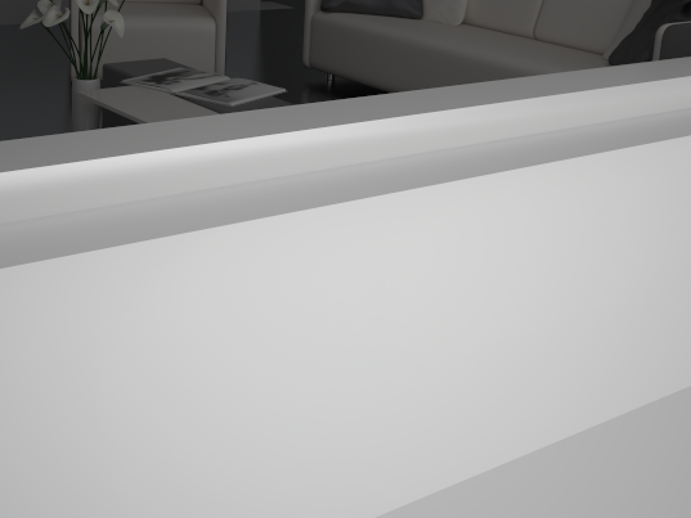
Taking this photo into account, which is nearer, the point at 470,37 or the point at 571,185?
the point at 571,185

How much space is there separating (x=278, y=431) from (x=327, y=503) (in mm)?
225

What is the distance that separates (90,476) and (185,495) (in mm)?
201

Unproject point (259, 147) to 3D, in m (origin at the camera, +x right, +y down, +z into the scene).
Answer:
(-0.11, -0.14, 1.46)

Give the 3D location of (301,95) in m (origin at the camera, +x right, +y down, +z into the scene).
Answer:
(-0.22, -0.83, 5.69)

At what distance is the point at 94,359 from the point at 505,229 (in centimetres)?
90

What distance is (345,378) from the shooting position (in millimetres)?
2157

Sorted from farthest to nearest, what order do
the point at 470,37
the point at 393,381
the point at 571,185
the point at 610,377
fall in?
the point at 470,37 > the point at 610,377 > the point at 571,185 > the point at 393,381

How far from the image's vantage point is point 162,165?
1378 mm

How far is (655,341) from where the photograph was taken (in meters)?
2.78

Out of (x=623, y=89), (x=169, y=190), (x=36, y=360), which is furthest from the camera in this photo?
(x=623, y=89)

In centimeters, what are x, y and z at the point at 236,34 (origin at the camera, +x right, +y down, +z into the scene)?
(-71, -145, 719)

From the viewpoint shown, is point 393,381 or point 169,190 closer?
point 169,190

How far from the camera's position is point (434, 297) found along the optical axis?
224cm

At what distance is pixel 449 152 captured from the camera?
1658 millimetres

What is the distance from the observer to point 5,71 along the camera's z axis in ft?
19.1

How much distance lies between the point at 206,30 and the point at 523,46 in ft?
5.05

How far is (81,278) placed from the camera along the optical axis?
1730mm

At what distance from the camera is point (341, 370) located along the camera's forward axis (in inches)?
84.3

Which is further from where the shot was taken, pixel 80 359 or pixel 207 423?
pixel 207 423

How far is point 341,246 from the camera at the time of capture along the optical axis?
6.70 ft

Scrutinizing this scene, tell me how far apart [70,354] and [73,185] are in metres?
0.52

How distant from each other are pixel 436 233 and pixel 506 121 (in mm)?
482
